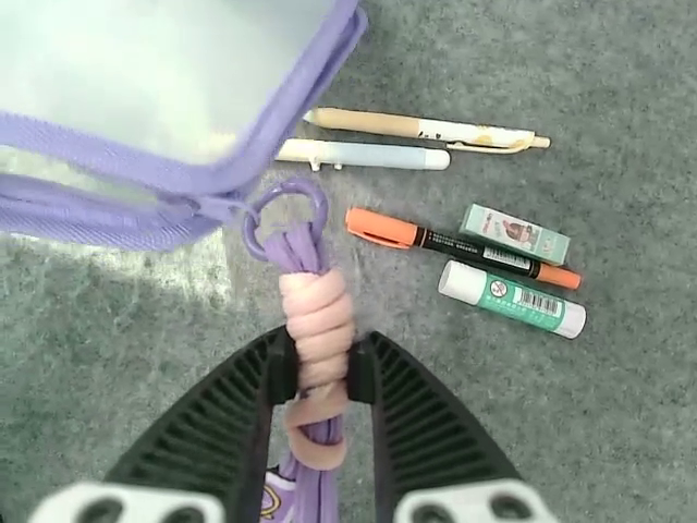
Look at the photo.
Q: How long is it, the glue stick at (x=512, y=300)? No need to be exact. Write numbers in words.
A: Eight centimetres.
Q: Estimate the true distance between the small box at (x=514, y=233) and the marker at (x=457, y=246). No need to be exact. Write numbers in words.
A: Three centimetres.
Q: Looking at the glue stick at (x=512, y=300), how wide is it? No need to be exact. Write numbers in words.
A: Two centimetres.
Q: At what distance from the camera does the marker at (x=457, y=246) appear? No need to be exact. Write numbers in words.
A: Twenty-eight centimetres.
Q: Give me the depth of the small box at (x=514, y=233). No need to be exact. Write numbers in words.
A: Twenty-seven centimetres.
